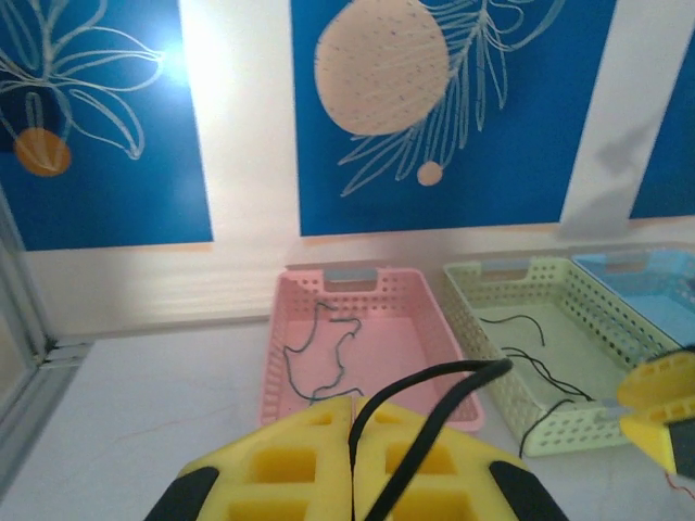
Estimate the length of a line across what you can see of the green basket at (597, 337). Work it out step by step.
True span: about 27.4 cm
Edge pixels: (444, 272), (616, 410)
Span in pixels = sqrt((616 - 444)^2 + (410 - 272)^2) = 221 px
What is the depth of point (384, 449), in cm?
7.0
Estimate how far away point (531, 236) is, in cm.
68.6
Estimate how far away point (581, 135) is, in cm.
61.8
